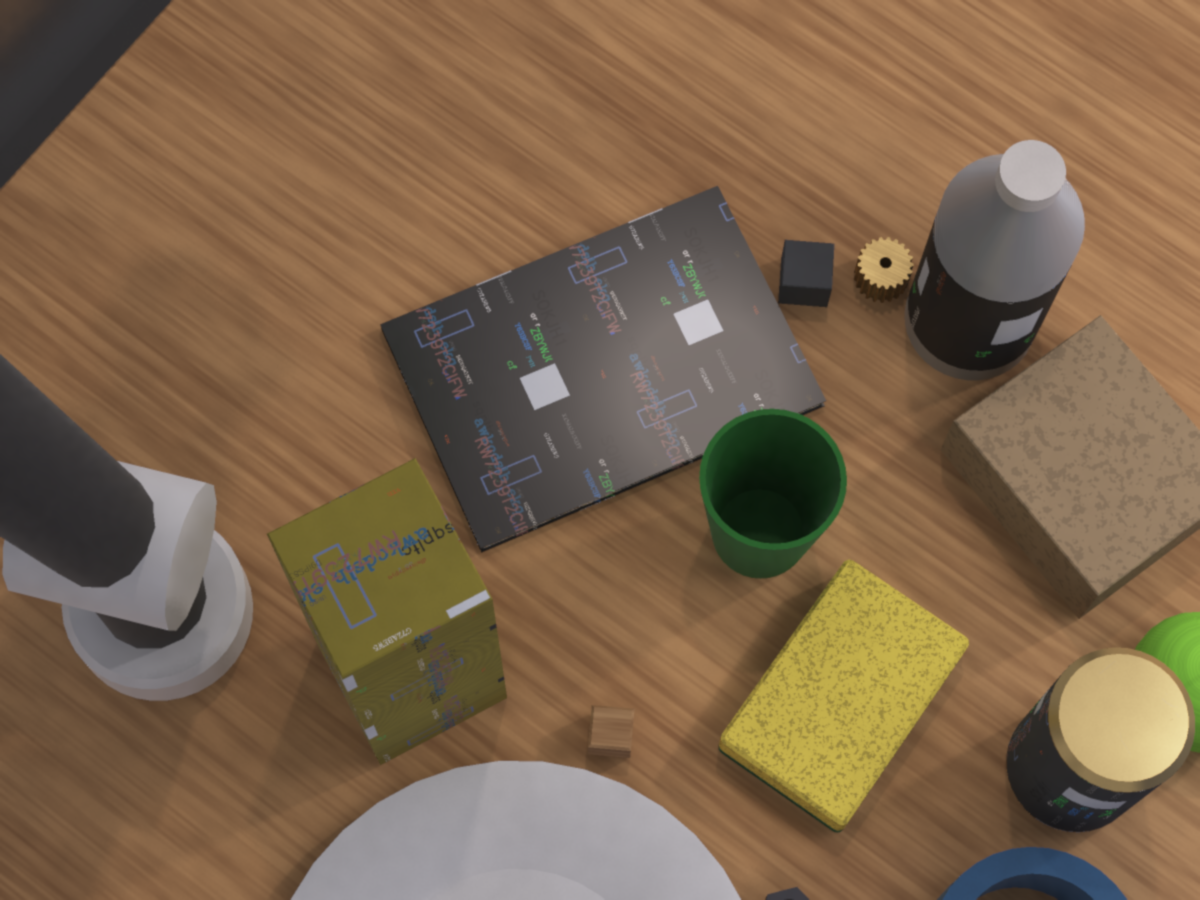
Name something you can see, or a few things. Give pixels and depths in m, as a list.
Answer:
- gear [883, 270]: 1.245 m
- box [395, 609]: 1.003 m

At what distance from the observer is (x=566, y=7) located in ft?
4.313

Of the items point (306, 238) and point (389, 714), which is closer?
point (389, 714)

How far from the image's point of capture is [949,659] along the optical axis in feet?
3.853

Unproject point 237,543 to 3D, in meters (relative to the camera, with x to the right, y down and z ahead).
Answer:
(-0.185, 0.048, 1.219)

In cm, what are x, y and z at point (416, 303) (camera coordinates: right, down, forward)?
(-9.7, -7.7, 126.0)

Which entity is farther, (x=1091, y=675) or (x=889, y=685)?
(x=889, y=685)

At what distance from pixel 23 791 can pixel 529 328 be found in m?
0.346

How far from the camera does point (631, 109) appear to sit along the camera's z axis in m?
1.296

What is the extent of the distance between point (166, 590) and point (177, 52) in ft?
1.270

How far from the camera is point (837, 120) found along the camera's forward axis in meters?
1.294

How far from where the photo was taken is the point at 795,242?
4.080 ft

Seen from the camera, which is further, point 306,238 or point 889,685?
point 306,238

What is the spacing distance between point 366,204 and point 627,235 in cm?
14.1

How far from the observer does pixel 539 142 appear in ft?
4.229

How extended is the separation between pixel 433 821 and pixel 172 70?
1.439 feet

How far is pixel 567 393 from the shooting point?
123.5 centimetres

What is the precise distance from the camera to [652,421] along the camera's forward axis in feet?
4.037
